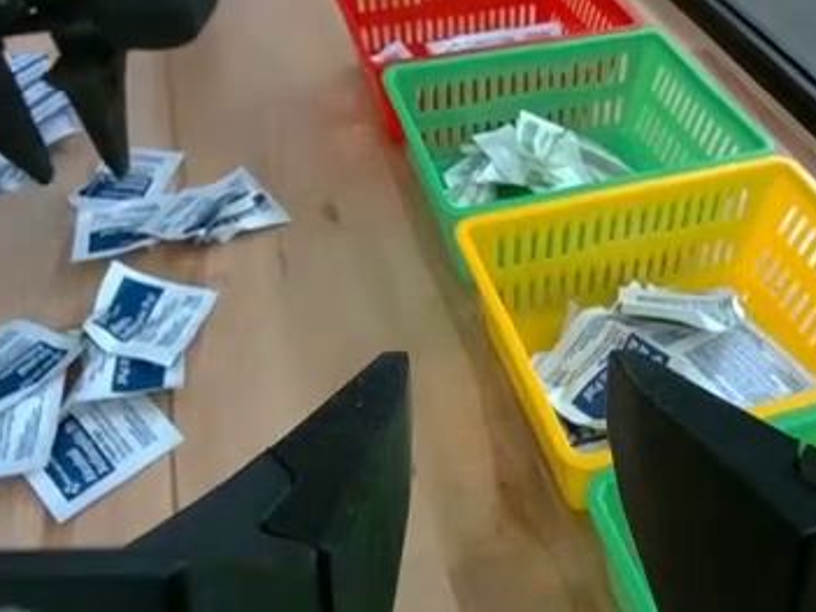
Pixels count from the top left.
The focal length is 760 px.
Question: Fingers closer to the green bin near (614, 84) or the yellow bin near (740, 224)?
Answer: the yellow bin

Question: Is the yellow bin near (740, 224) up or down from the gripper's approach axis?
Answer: down

